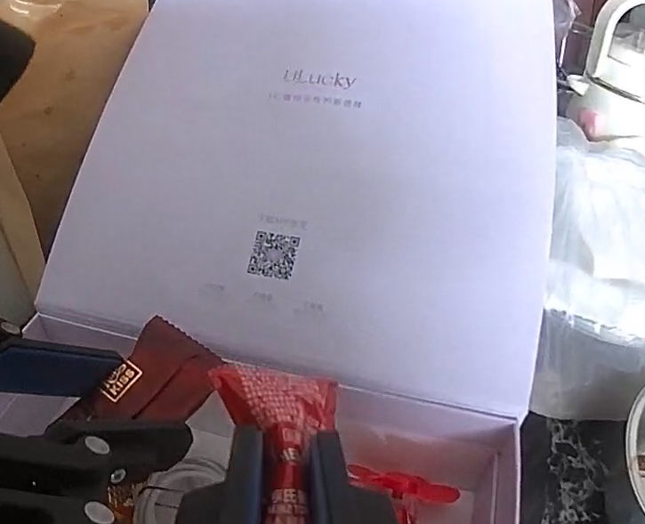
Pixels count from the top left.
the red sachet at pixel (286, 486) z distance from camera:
108 millimetres
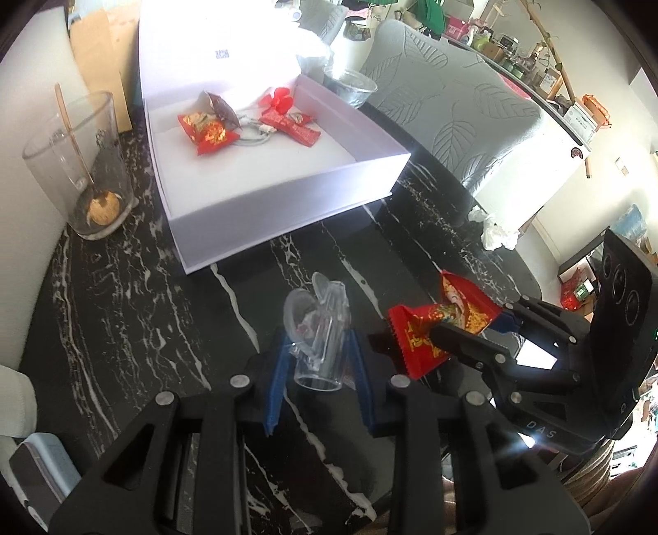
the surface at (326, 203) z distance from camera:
212 millimetres
